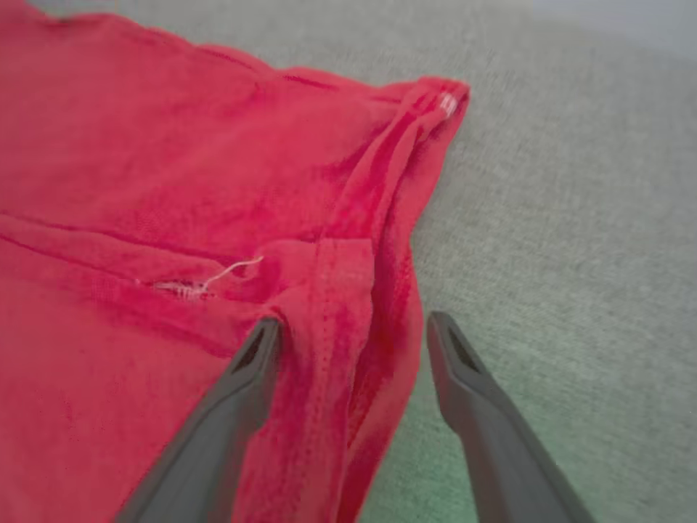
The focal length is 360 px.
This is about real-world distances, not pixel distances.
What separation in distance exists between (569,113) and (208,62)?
0.16 metres

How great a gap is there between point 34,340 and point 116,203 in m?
0.05

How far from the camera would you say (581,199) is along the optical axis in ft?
0.46

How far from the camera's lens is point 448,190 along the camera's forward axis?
14.0cm

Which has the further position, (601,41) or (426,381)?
(601,41)

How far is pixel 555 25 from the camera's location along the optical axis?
17.6 cm

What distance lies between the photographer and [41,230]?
127 mm

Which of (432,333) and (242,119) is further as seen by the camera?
(242,119)

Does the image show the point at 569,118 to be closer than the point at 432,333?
No

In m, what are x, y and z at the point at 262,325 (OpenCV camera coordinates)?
(-0.024, 0.017, 0.098)

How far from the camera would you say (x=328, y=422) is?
0.10m

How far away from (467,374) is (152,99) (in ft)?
0.53

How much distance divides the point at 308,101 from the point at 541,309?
0.12m

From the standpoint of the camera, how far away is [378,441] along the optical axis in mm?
108

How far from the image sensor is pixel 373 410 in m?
0.11

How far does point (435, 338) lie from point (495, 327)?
3.8 centimetres

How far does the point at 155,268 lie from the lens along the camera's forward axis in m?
0.12

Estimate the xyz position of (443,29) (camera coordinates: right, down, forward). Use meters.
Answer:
(0.047, -0.115, 0.173)

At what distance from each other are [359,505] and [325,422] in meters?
0.03

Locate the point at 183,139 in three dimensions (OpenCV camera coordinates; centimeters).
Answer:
(-6.8, -5.0, 14.4)

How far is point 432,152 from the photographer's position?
132 millimetres
